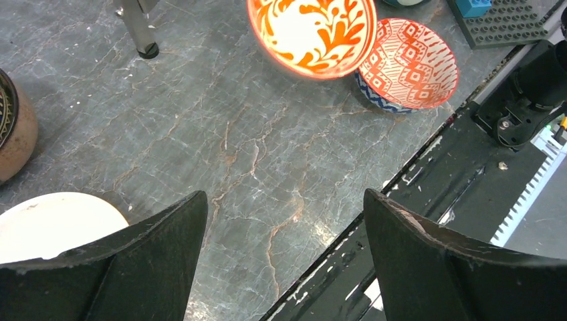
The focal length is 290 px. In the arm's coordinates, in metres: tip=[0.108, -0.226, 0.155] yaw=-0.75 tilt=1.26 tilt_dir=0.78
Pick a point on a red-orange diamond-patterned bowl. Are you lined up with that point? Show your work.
Red-orange diamond-patterned bowl: pixel (408, 70)
Spot straight below the gripper: (266, 234)
Error right in the picture ≈ 0.170 m
Error up in the picture ≈ 0.198 m
Picture right, in the arm's axes = (cos(yaw), sin(yaw)) = (cos(-0.75), sin(-0.75)) = (0.732, -0.682)
Picture up, in the arm's axes = (-sin(yaw), cos(yaw)) = (0.682, 0.732)
Move = error right * picture right + error up * picture up = 0.170 * (0.732, -0.682) + 0.198 * (0.682, 0.732) = (0.259, 0.029) m
New position = tip + move = (0.108, -0.226) + (0.259, 0.029) = (0.367, -0.197) m
Length of the move = sqrt(0.259^2 + 0.029^2) = 0.261 m
Lined up (within 0.02 m)? 0.261 >= 0.02, so no
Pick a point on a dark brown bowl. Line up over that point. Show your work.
Dark brown bowl: pixel (18, 120)
Spot straight below the gripper: (266, 234)
Error right in the picture ≈ -0.206 m
Error up in the picture ≈ 0.079 m
Picture right, in the arm's axes = (cos(yaw), sin(yaw)) = (cos(-0.75), sin(-0.75)) = (0.732, -0.682)
Picture up, in the arm's axes = (-sin(yaw), cos(yaw)) = (0.682, 0.732)
Move = error right * picture right + error up * picture up = -0.206 * (0.732, -0.682) + 0.079 * (0.682, 0.732) = (-0.097, 0.198) m
New position = tip + move = (0.108, -0.226) + (-0.097, 0.198) = (0.011, -0.028) m
Length of the move = sqrt((-0.097)^2 + 0.198^2) = 0.220 m
Already lined up (within 0.02 m)? 0.220 >= 0.02, so no
